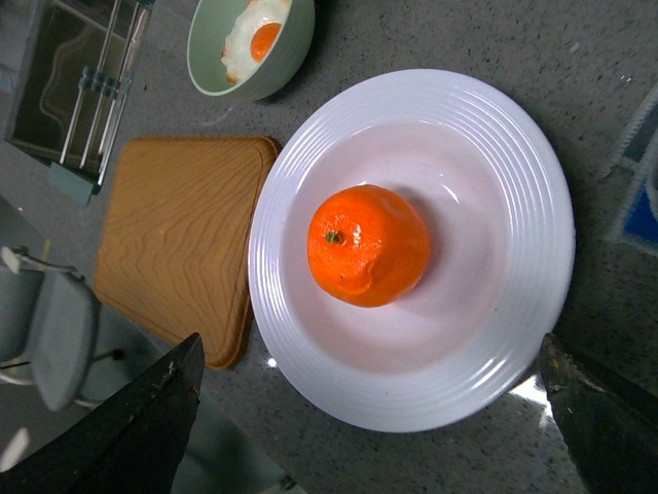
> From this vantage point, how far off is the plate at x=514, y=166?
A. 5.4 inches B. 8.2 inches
B
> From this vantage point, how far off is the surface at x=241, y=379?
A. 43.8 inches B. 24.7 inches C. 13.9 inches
C
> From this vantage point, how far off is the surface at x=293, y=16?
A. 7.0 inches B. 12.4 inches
B
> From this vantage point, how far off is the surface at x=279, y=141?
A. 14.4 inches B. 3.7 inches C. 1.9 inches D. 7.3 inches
A
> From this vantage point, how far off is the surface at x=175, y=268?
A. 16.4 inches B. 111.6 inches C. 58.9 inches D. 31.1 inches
A
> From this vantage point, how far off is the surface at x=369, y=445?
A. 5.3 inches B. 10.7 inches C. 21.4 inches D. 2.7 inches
B
